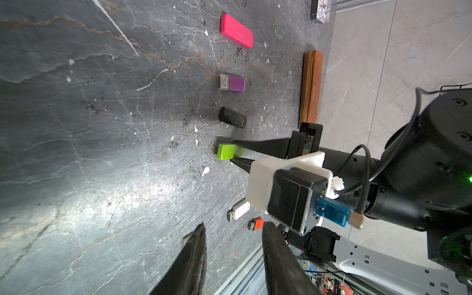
Question: Looking down the gripper's axis, how far ahead of the tips is the green drive?
Answer: 119 mm

Question: Gripper aimed at the green drive, within 50 mm? Reply YES or NO.
Answer: YES

